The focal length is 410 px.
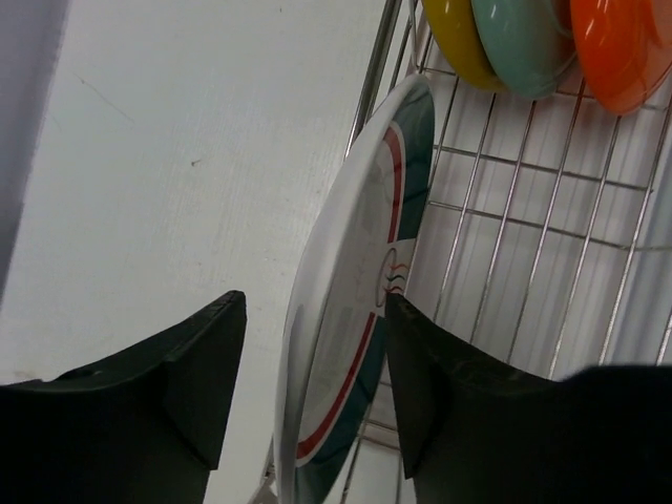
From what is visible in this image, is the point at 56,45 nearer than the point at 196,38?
No

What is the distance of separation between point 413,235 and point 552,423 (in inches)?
9.42

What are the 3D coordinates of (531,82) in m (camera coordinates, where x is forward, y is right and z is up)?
(0.225, 0.112, 0.096)

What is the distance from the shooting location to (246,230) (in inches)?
13.80

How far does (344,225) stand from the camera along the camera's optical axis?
10.7 cm

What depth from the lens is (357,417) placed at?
9.85 inches

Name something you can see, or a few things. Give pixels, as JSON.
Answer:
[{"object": "racked white plate", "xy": [357, 315]}]

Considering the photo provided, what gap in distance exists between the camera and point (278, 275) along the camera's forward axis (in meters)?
0.343

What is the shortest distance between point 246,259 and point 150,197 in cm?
10.8

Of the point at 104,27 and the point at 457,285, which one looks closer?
the point at 457,285

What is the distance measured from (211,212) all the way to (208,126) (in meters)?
0.077

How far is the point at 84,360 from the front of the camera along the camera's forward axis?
378mm

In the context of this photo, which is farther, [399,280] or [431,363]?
[399,280]

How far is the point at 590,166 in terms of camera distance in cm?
29.5

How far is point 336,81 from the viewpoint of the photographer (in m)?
0.340

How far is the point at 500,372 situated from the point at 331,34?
0.339 metres

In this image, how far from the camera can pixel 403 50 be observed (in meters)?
0.322

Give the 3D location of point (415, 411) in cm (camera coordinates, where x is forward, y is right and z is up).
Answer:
(9.6, 2.0, -3.6)
